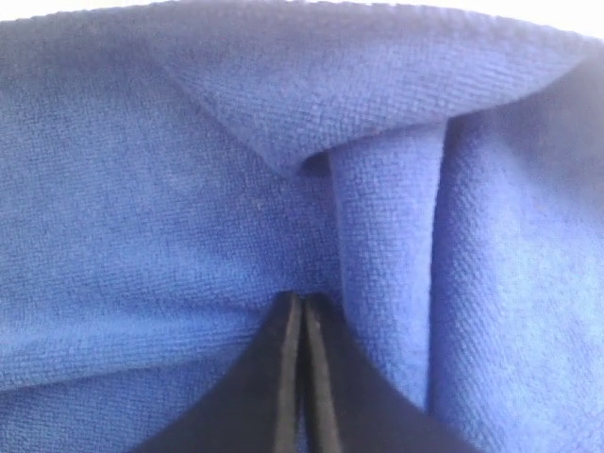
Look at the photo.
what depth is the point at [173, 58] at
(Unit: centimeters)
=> Around 10.5 cm
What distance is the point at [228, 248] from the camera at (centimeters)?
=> Around 10.9 cm
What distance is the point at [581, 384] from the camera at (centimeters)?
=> Around 10.5 cm
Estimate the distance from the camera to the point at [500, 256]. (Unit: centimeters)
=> Around 10.0 cm
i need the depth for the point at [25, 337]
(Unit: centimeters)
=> Around 10.6 cm
